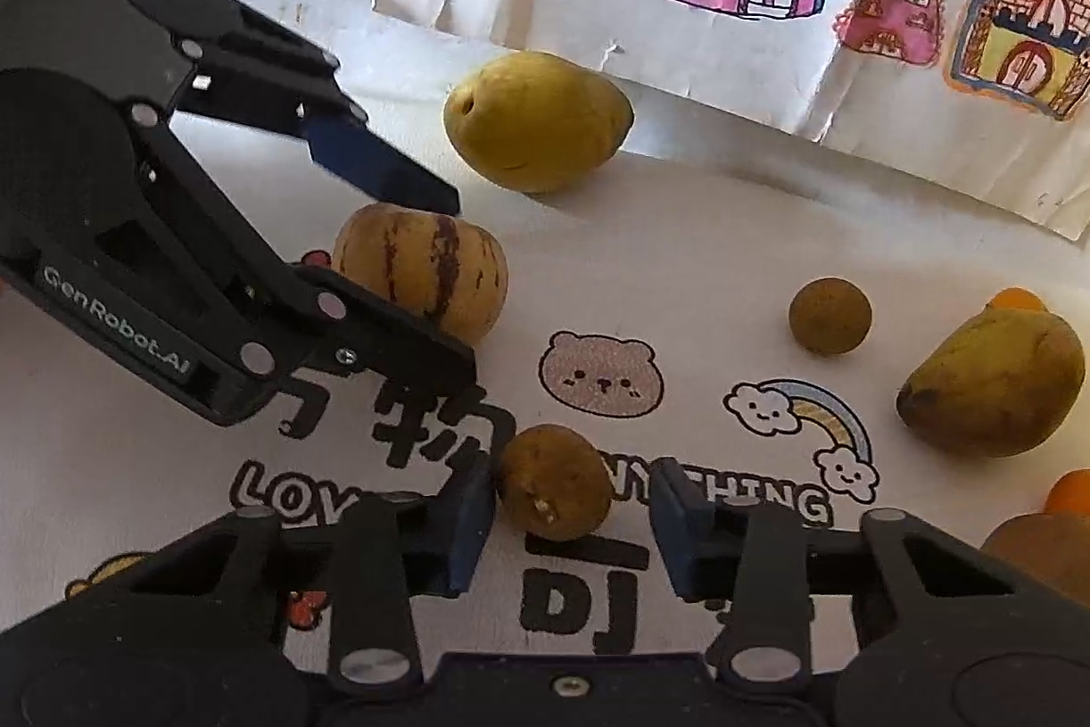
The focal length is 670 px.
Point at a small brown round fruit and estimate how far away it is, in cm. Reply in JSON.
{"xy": [551, 477], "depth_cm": 15.1}
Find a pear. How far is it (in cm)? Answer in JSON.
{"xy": [997, 389], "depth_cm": 18.1}
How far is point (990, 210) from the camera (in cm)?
28.6
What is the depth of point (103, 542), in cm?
13.2
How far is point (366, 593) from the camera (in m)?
0.07
